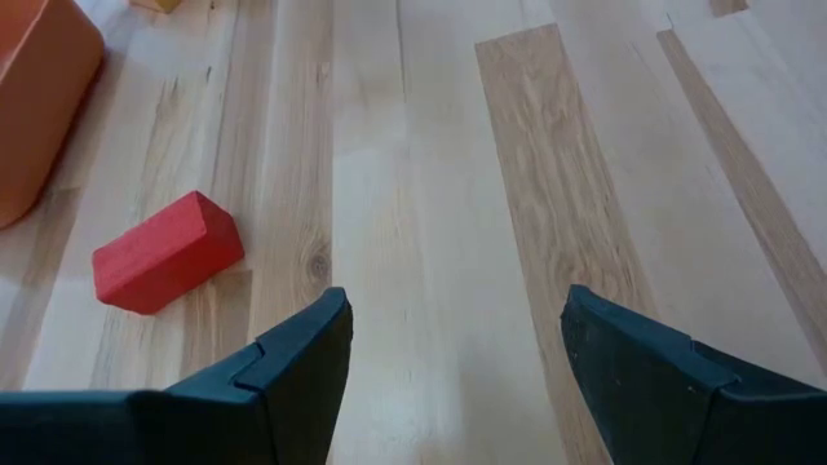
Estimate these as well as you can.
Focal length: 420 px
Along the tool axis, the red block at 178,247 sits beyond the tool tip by 8.5 cm.
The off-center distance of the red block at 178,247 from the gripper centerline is 12.2 cm to the left.
